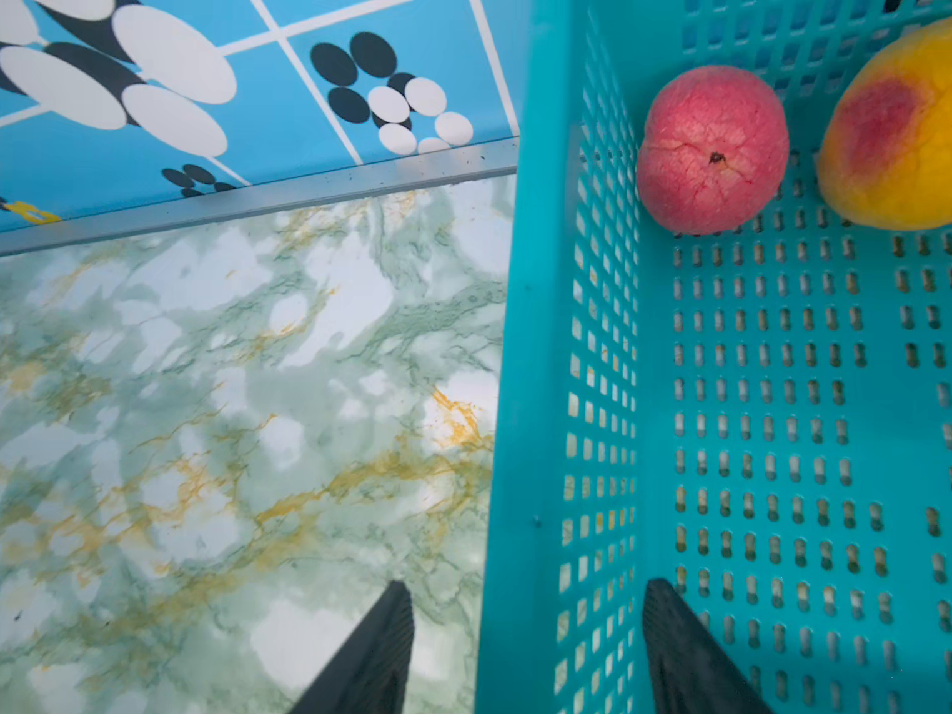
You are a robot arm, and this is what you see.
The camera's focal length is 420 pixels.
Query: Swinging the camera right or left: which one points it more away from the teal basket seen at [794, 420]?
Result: Left.
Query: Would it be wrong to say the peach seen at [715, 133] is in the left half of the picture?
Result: Yes.
